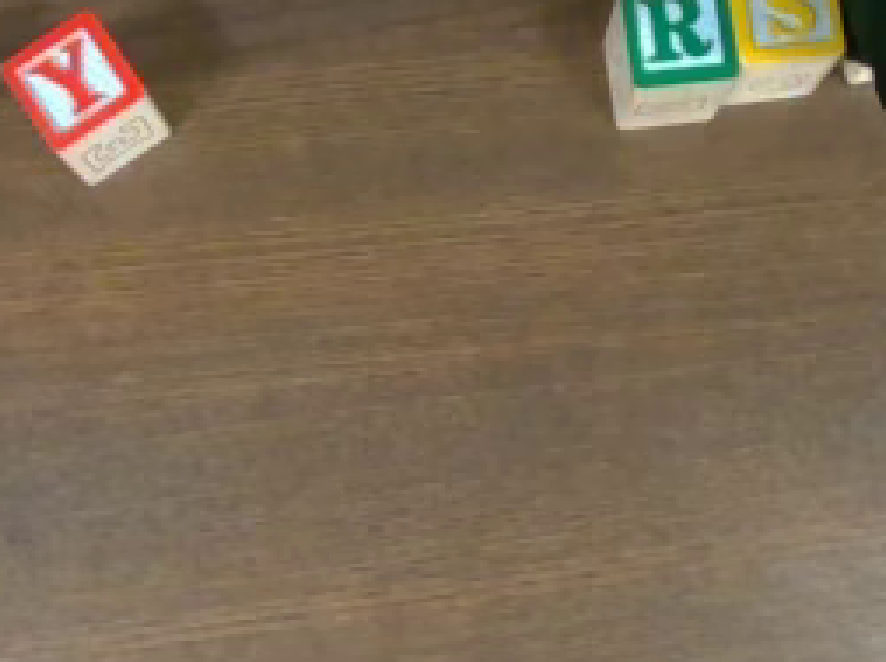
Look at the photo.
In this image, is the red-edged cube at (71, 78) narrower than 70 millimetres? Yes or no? Yes.
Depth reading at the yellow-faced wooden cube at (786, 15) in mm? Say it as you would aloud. Three hundred thirteen millimetres.
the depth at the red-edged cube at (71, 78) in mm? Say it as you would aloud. Three hundred eight millimetres.
